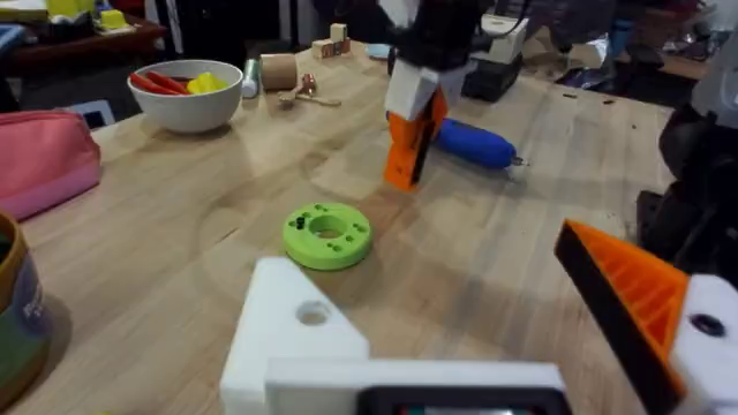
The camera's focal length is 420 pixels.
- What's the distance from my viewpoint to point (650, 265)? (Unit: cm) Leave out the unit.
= 16.8
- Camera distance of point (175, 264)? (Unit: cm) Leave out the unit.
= 39.7
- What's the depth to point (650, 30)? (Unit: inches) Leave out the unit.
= 59.7
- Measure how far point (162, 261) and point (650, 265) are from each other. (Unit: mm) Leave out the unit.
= 385
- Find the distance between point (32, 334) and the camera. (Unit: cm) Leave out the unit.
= 28.2
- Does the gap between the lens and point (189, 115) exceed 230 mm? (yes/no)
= yes
